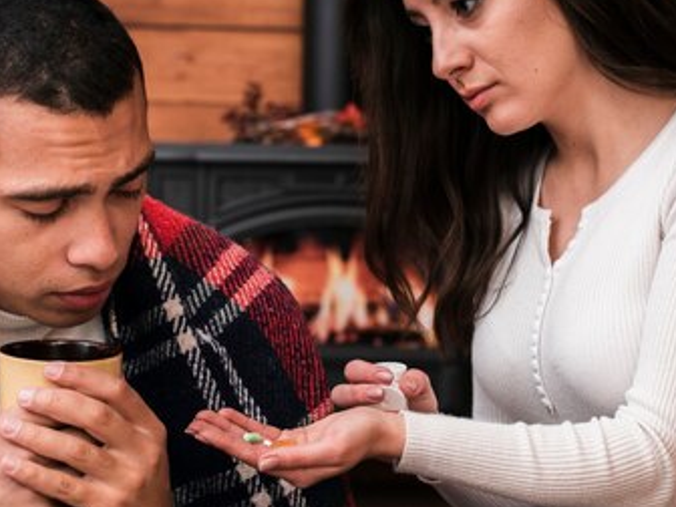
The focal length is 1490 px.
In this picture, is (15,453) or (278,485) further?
(278,485)

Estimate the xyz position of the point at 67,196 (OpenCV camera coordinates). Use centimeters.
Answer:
(-21, -4, 116)

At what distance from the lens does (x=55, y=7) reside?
1.16 m

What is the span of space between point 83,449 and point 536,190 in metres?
0.69

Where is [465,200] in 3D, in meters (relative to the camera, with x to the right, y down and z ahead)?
(0.14, -0.06, 1.64)

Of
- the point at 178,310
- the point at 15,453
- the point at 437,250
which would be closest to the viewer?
the point at 15,453

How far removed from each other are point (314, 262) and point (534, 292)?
1840 millimetres

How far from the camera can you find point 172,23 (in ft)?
11.6

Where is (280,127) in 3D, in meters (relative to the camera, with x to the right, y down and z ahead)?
(-0.12, -0.27, 3.25)

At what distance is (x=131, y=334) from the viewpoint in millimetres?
1338

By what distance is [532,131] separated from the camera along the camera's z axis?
1634 mm

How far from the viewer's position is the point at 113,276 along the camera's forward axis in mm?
1214

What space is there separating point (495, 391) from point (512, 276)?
122mm

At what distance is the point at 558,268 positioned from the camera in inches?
58.3

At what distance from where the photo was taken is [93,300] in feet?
4.00

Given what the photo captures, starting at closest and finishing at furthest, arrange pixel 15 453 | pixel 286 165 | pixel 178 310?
pixel 15 453 → pixel 178 310 → pixel 286 165

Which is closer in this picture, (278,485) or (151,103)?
(278,485)

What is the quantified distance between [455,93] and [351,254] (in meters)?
1.73

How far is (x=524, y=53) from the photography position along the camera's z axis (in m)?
1.44

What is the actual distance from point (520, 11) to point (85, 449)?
25.0 inches

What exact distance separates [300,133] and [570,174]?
1.72 meters

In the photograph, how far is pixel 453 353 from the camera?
5.32 ft
